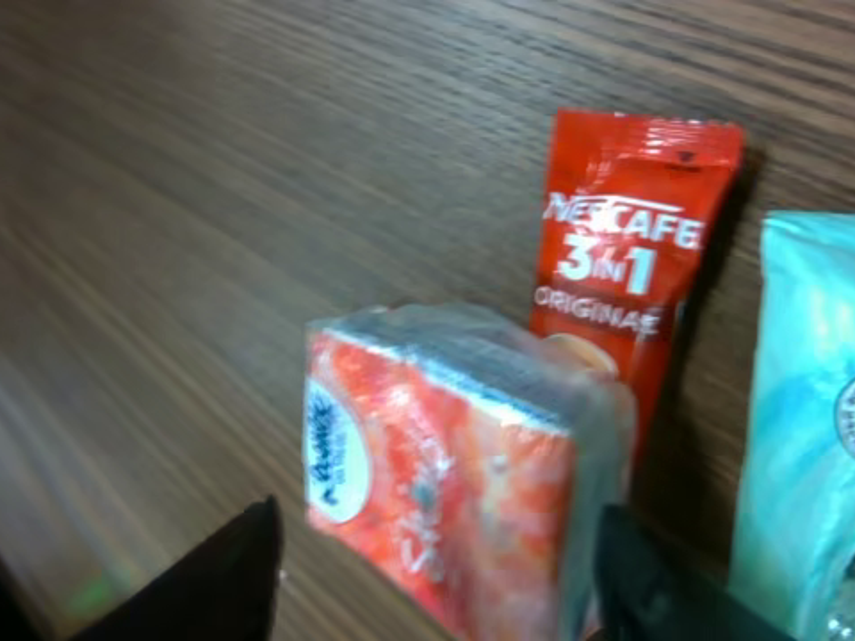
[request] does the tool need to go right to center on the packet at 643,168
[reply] Yes.
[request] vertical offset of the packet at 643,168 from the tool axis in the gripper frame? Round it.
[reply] Up 5 cm.
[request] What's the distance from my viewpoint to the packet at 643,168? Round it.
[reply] Approx. 10 cm.
